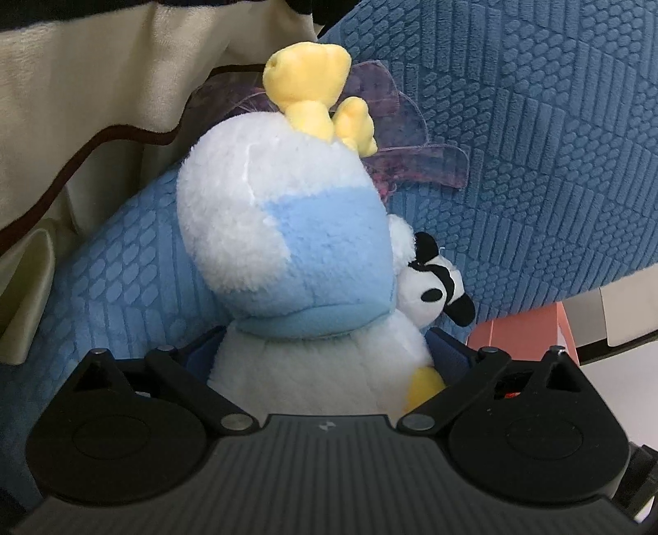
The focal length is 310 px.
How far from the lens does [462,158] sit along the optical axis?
0.771ft

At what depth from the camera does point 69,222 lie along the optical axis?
11.8cm

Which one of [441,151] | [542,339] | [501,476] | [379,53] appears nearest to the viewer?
[501,476]

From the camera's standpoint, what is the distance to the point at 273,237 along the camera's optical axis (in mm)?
99

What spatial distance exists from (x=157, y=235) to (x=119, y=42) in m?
0.110

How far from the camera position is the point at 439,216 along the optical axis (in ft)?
0.927

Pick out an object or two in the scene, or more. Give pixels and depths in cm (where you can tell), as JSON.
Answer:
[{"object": "blue cushion", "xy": [535, 165], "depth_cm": 20.8}, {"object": "white-and-blue plush", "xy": [296, 255]}]

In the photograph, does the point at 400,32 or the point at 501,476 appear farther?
the point at 400,32

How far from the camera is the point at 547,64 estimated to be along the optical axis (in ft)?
0.488

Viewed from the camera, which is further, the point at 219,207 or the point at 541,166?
the point at 541,166

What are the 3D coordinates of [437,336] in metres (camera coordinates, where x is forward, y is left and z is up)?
(0.115, -0.041, -0.029)

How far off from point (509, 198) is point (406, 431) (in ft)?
0.813

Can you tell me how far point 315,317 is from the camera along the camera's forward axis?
10.9cm

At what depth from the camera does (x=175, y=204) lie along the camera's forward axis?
0.166 metres

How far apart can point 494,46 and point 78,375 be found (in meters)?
0.283

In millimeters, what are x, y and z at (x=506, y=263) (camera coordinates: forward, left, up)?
(288, -178, 1)

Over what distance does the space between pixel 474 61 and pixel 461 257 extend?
0.637 ft

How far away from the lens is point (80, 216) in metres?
0.122
